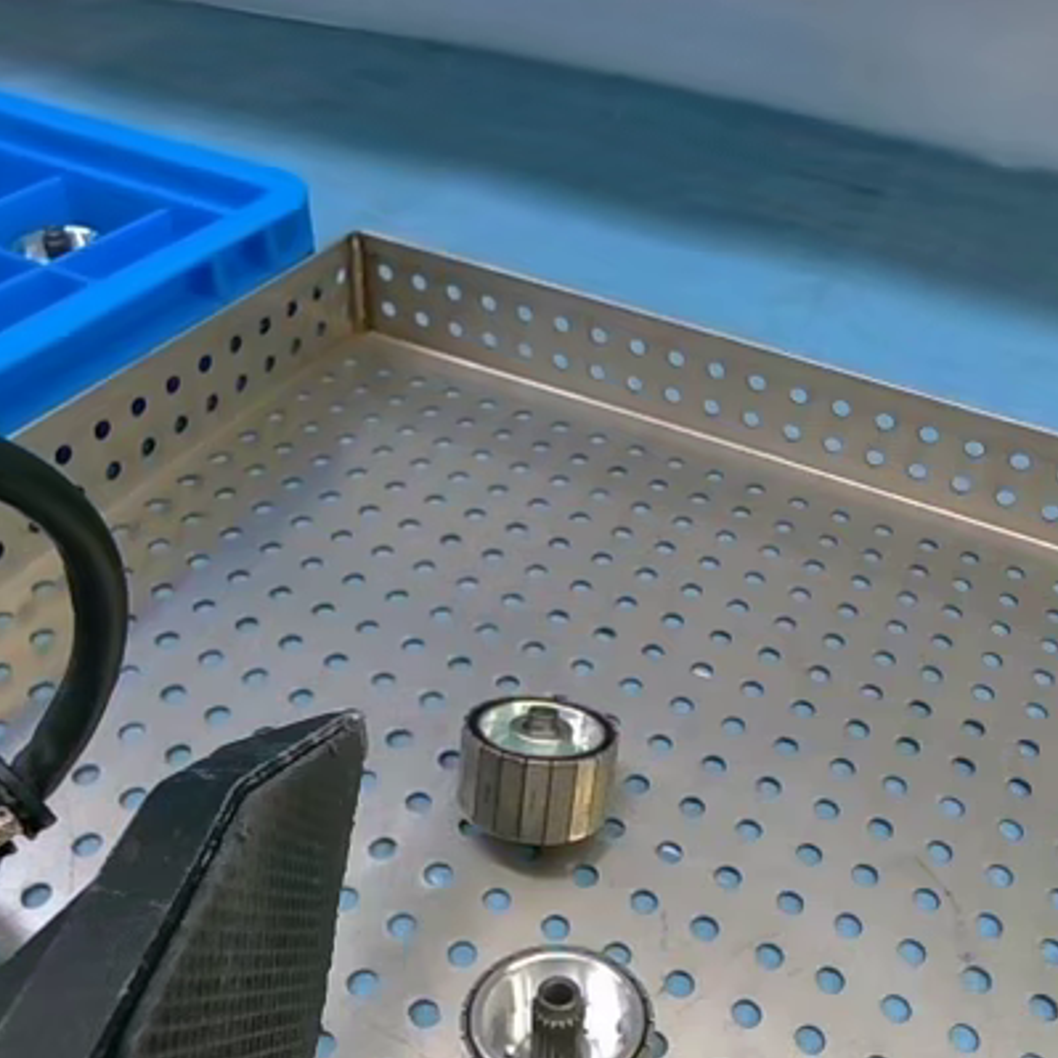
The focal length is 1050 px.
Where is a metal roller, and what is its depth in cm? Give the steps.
Position in the image: (536, 754)
Edge pixels: (463, 767), (614, 775)
Span in the image = sqrt((614 - 463)^2 + (775 - 767)^2) = 151 px
Physical span ≈ 3.4 cm
Distance from the camera = focal length * physical span / span in the image = 1050 * 3.4 / 151 = 23.6 cm
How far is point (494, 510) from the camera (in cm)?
33.6
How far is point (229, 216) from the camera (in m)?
0.347
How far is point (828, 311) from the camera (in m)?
0.441
